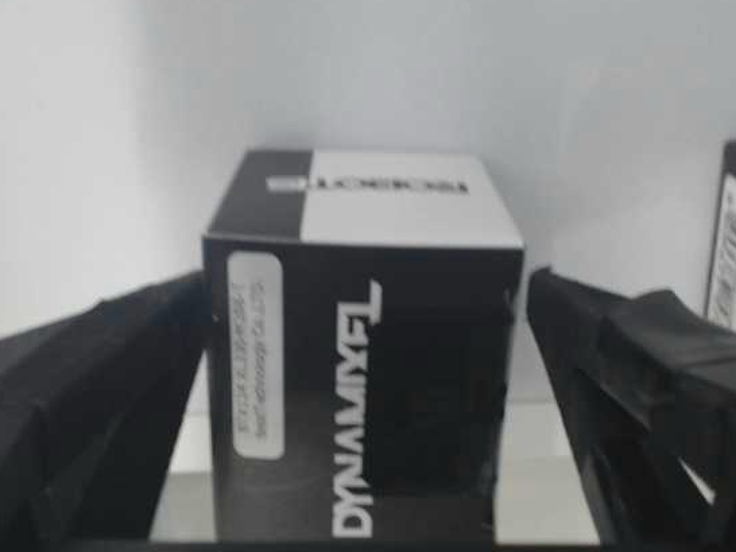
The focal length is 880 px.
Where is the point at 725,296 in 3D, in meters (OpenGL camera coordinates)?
(0.075, -0.004, -0.184)

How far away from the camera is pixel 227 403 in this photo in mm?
141

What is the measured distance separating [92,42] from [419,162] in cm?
7.0

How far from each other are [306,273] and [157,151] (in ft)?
0.216

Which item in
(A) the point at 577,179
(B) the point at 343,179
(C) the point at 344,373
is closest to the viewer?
(C) the point at 344,373

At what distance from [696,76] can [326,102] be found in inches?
2.94

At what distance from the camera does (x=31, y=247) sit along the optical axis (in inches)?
7.45

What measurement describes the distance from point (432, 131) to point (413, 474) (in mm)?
72

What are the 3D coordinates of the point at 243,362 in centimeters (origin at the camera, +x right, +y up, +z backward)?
(-2.0, -1.4, -13.8)

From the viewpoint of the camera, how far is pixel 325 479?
14.6 cm

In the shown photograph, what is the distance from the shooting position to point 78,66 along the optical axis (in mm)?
176

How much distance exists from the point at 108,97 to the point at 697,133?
121mm

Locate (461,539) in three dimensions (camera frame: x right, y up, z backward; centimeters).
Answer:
(1.6, -4.6, -15.2)

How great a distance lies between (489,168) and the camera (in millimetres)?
184

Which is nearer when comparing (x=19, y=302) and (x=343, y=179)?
(x=343, y=179)

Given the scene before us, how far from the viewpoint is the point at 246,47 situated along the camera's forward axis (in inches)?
6.86

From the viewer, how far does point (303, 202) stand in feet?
0.484

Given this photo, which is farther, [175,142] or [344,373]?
[175,142]

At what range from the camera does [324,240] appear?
13.1 cm

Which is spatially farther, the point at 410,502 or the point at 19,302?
the point at 19,302

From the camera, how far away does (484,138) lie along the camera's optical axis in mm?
181

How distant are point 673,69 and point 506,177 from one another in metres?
0.039

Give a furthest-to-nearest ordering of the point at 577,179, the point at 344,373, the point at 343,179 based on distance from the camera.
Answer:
the point at 577,179 > the point at 343,179 > the point at 344,373
